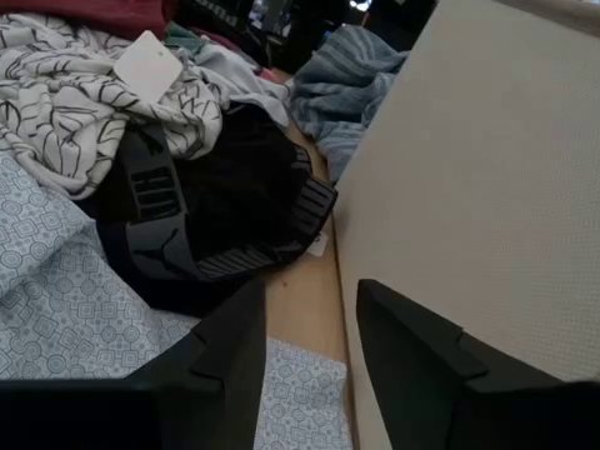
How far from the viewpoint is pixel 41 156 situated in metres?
0.208

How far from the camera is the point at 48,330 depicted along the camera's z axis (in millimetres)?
153

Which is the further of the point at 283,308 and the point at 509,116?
the point at 283,308

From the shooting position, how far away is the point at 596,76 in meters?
0.153

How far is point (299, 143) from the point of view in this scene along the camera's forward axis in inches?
18.82

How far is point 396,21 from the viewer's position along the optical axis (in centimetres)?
54.4

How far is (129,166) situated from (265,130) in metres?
0.174

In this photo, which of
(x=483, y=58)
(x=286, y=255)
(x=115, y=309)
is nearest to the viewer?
(x=115, y=309)

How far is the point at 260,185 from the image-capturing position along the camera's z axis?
0.914ft

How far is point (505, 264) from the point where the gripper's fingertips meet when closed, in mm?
93

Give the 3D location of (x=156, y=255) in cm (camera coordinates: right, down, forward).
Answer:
(-6.9, 1.5, 19.1)

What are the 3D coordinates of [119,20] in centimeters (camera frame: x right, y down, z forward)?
(-14.8, -16.7, 32.2)

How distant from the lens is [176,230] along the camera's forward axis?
0.637ft

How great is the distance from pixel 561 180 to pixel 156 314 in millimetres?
183

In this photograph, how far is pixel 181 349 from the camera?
2.61 inches

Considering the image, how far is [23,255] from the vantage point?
0.146 meters

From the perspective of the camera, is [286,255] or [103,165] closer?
[103,165]

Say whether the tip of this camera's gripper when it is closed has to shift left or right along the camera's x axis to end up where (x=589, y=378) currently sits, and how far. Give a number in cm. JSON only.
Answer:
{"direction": "right", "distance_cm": 7.9}

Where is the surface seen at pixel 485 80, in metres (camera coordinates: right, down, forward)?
(0.097, -0.076, 0.219)

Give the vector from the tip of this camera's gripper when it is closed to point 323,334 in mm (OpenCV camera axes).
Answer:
(11, 52, 156)

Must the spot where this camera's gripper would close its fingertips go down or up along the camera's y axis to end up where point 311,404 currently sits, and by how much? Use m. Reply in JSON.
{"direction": "down", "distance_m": 0.075}

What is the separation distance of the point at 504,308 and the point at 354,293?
0.126 meters

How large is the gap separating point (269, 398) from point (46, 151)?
0.575ft

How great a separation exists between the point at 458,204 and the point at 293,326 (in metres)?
0.125

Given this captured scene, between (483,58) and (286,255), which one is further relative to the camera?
(286,255)

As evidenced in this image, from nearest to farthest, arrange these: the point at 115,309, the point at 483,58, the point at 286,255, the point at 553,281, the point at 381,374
1. the point at 381,374
2. the point at 553,281
3. the point at 115,309
4. the point at 483,58
5. the point at 286,255

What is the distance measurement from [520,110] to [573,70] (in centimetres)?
2.5
